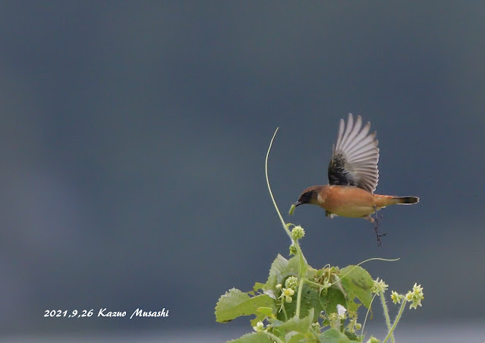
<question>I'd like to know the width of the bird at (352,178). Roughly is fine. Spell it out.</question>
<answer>fourteen centimetres</answer>
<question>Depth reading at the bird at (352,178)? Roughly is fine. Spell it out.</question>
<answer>ninety-three centimetres</answer>
